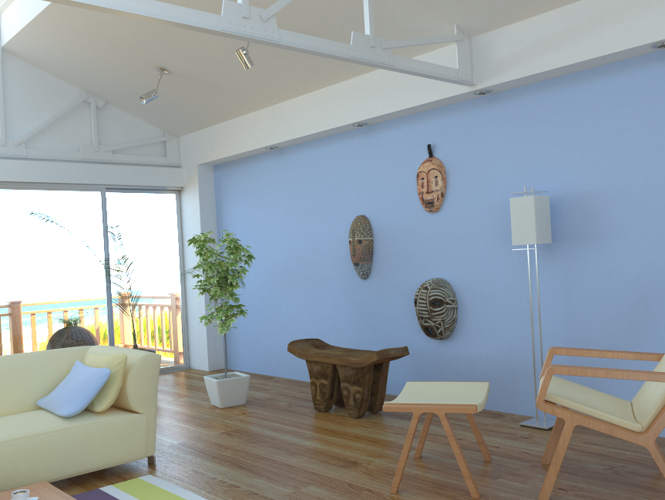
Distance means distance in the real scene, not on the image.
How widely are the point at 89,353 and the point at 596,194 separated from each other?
3.31 metres

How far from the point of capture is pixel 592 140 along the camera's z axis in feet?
13.7

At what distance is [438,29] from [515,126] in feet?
2.71

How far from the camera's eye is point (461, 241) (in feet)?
16.2

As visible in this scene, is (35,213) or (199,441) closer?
(199,441)

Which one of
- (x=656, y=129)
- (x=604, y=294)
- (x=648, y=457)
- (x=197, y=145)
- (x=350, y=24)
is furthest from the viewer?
(x=197, y=145)

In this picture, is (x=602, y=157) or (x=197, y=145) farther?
(x=197, y=145)

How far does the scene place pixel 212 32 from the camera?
3243 millimetres

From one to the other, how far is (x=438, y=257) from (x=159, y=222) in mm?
3549

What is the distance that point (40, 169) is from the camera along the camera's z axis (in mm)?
6497

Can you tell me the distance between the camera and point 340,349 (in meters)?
5.20

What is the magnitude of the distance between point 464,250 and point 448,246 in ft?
0.46

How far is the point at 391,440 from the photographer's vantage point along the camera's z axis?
164 inches

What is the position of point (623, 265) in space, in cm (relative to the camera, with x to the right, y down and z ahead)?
(173, 9, 407)

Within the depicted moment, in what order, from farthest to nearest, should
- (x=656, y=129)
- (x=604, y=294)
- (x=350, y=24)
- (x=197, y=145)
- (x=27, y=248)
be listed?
(x=197, y=145) → (x=27, y=248) → (x=350, y=24) → (x=604, y=294) → (x=656, y=129)

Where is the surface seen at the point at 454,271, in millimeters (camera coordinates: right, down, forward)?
(893, 156, 5013)

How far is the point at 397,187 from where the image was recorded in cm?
540

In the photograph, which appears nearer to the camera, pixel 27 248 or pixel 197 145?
pixel 27 248

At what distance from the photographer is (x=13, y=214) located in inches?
251

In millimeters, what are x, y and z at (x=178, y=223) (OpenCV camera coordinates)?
(-1705, -294, 7563)

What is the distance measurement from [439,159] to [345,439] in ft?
7.06

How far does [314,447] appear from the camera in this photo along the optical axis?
4111mm

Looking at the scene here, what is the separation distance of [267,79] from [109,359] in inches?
115
